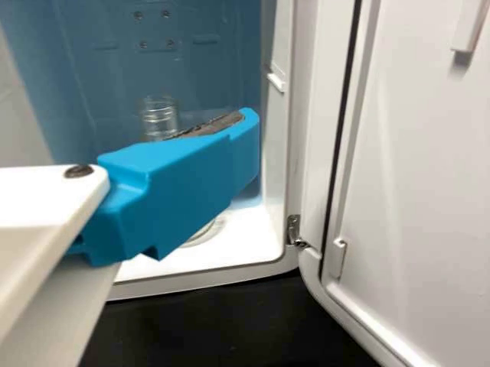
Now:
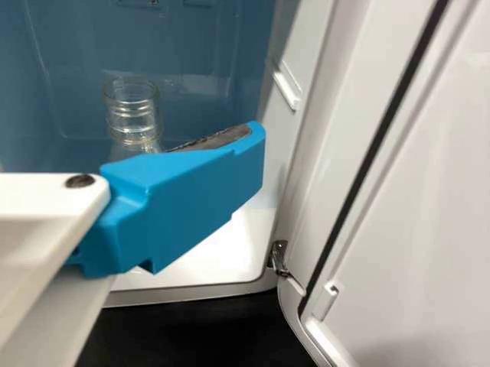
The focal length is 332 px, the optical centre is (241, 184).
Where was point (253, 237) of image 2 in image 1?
[272, 224]
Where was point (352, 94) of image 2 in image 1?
[320, 66]
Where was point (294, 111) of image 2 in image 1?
[282, 93]
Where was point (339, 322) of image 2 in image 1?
[353, 277]
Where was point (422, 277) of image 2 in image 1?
[403, 204]
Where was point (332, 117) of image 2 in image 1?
[311, 90]
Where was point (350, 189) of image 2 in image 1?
[335, 145]
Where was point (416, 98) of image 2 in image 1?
[362, 54]
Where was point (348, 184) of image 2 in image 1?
[333, 142]
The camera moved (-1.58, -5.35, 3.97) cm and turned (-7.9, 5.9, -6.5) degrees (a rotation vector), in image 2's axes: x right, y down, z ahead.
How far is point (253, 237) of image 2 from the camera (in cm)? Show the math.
In image 1: (272, 224)
Lens distortion: small
Without the rotation = (272, 224) rotated by (7.9, -5.9, 6.5) degrees = (236, 179)
Shift in y = 179 - 237 = -58 px
Pixels from centre = 179 - 184 = -5 px
Depth = (focal length * move down - pixels from centre * move ahead) / shift = (332 * (-5.35) - (-5) * 3.97) / (-58) = (-1776.2 - (-19.85)) / (-58) = -1756.35 / (-58) = 30.3 cm
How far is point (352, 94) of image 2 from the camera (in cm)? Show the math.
In image 1: (320, 66)
Lens distortion: small
Without the rotation = (320, 66) rotated by (7.9, -5.9, 6.5) degrees = (304, 23)
Shift in y = 23 - 94 = -71 px
Pixels from centre = 23 - 184 = -161 px
Depth = (focal length * move down - pixels from centre * move ahead) / shift = (332 * (-5.35) - (-161) * 3.97) / (-71) = (-1776.2 - (-639.17)) / (-71) = -1137.03 / (-71) = 16.0 cm
